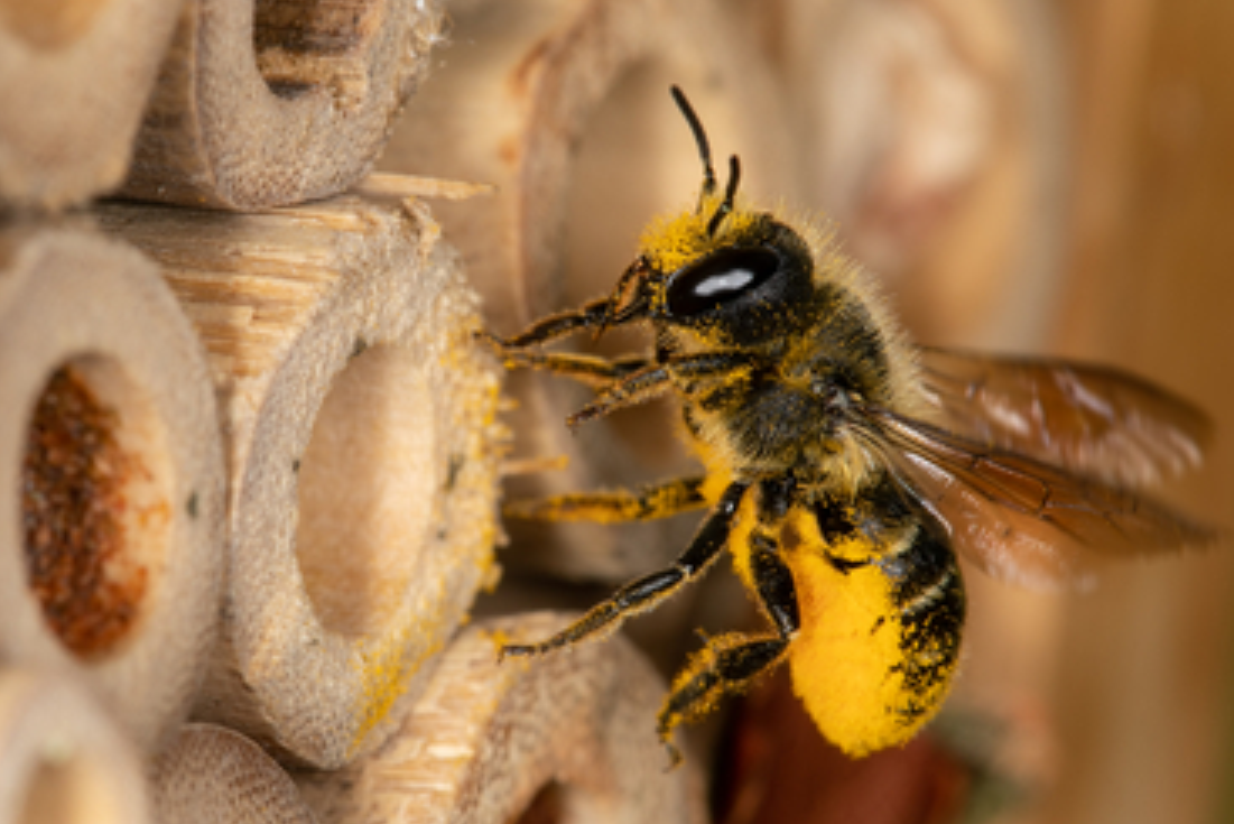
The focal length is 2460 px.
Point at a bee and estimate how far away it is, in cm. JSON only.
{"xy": [845, 465], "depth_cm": 4.8}
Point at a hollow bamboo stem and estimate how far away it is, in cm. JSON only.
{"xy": [334, 455], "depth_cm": 4.2}
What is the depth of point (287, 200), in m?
0.039
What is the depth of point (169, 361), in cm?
3.6
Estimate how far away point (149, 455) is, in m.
0.036
